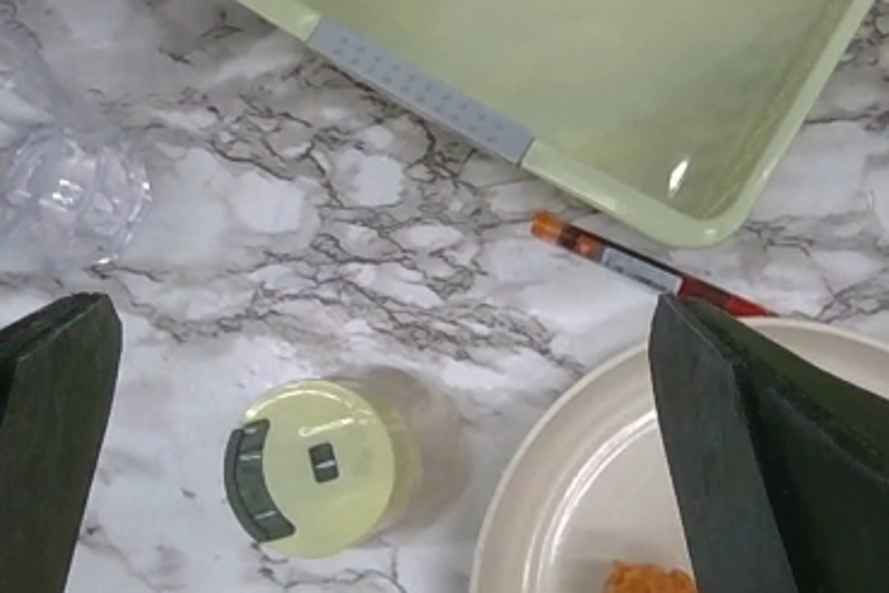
1. As seen from the camera, a string stretched from the pen at (x=552, y=230) to the gripper would run in which direction, left or right? Format: JSON
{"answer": "left"}
2. To group a napkin with the white plate at (x=586, y=502), which side of the photo, right or left, should it be placed on? Format: JSON
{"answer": "right"}
